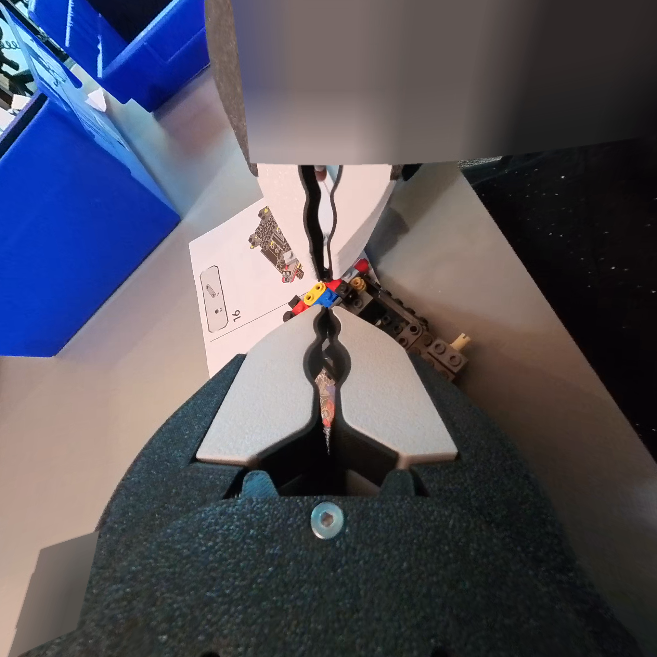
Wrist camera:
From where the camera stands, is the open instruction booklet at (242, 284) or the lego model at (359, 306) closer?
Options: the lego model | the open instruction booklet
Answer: the lego model
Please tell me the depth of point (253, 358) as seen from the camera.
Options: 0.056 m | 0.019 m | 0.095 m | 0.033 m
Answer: 0.095 m
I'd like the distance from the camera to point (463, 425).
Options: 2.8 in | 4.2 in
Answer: 2.8 in
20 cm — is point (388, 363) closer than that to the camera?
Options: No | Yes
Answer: Yes
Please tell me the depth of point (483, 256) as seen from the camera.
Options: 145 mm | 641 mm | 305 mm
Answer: 145 mm
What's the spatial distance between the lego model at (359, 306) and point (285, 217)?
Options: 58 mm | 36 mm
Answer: 58 mm
